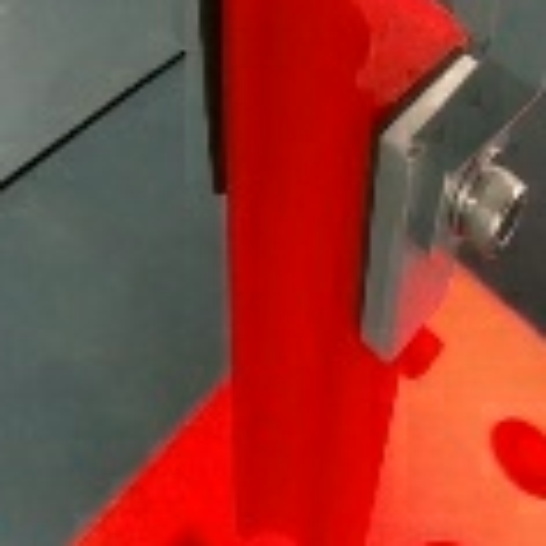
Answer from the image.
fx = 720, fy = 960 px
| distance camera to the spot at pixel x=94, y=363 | 39.8 centimeters |
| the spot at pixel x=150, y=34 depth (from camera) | 51.8 centimeters |
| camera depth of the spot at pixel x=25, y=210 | 45.1 centimeters |
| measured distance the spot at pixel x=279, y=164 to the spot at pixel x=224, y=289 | 28.9 centimeters |
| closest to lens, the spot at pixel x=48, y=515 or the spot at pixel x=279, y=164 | the spot at pixel x=279, y=164 |
